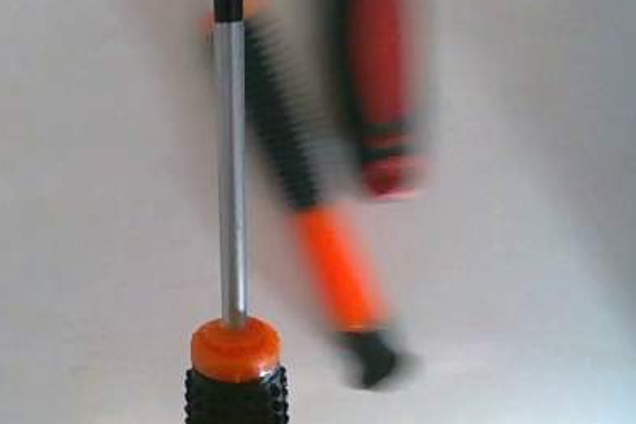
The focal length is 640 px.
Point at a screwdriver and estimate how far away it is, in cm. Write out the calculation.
Position in the image: (371, 39)
Edges: (327, 32), (410, 26)
Apparent size = sqrt((410 - 327)^2 + (32 - 26)^2) = 83 px
Actual size ≈ 1.8 cm
Depth = focal length * actual size / apparent size = 640 * 1.8 / 83 = 13.9 cm
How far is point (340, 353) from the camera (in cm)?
16.4
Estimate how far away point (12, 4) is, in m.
0.13
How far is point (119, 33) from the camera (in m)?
0.13
